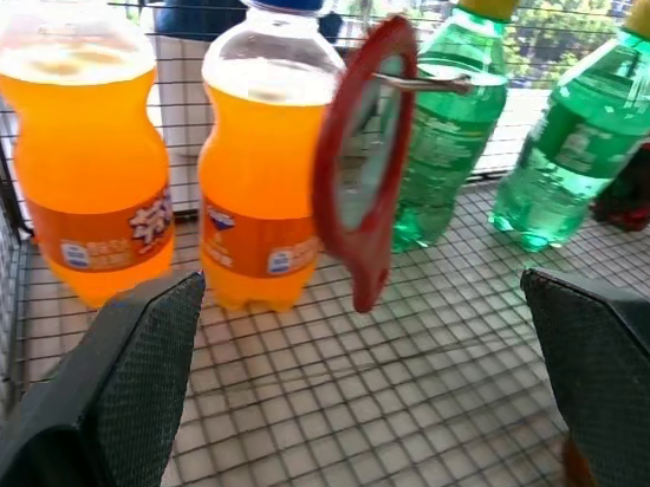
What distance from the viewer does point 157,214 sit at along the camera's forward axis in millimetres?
204

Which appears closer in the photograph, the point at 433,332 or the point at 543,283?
the point at 543,283

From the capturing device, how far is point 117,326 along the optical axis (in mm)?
69

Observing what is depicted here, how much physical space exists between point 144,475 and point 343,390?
16.5 centimetres

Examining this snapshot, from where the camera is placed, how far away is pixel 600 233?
1.275 ft

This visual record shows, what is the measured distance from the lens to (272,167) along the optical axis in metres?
0.19

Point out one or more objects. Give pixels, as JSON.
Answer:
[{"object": "red bottle opener", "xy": [361, 162]}]

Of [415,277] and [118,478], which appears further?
[415,277]

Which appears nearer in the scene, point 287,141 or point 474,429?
point 287,141

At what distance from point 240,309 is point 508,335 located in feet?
0.51

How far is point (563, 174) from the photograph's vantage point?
299 mm

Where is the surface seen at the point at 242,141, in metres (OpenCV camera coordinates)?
(-0.032, -0.040, 0.185)

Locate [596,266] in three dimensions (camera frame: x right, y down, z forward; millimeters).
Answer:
(201, 17, 346)

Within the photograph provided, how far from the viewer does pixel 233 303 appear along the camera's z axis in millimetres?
245

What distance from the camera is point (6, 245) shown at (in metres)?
0.25

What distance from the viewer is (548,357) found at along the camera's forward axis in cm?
8.9

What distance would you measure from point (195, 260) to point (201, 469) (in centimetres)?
12.7

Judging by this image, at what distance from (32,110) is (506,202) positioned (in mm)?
302
